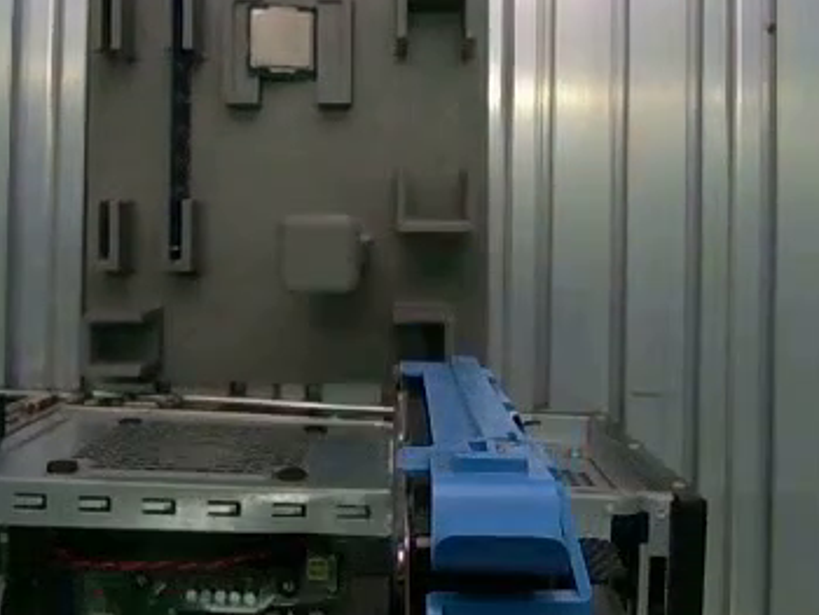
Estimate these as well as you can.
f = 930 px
**Question:** Which direction should the disk be pushed, toward the camera or away from the camera, so it ends up the same distance from the lens as the small square chip at column 284, row 33?
(1) toward the camera
(2) away from the camera
**Answer:** 2

**Question:** If the photo were flipped vertically, which side would the small square chip at column 284, row 33 be on, right or left?
(1) left
(2) right
**Answer:** 1

**Question:** If the box drawn around the disk is expanded until it covers the small square chip at column 284, row 33 too, which vertical edge of the box stays where it was, the right or left one?
(1) right
(2) left
**Answer:** 1

**Question:** If the photo is trimmed a little at a time from the top, which of the disk or the small square chip at column 284, row 33 gets cut off first?
(1) the disk
(2) the small square chip
**Answer:** 2

